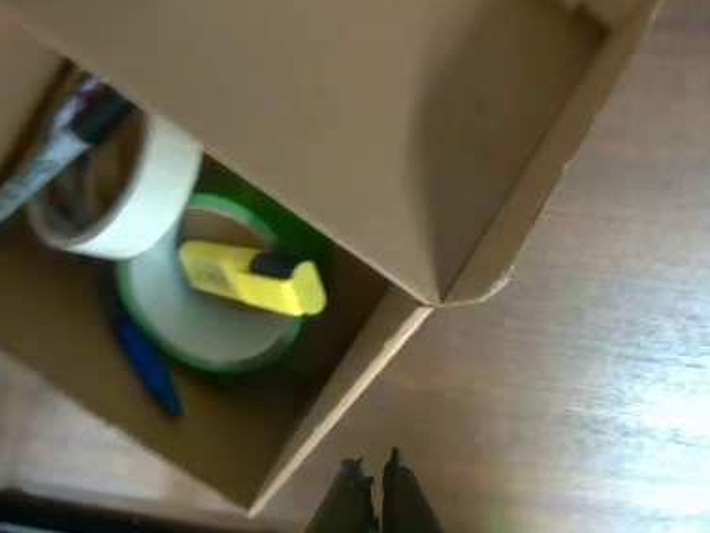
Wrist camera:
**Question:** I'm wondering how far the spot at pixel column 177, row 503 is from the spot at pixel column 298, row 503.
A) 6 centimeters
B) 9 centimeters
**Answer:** B

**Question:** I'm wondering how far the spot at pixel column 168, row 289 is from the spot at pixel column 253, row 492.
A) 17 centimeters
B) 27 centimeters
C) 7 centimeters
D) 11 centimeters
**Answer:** D

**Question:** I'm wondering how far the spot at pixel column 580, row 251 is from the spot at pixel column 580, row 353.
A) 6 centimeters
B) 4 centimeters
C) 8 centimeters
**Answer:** A

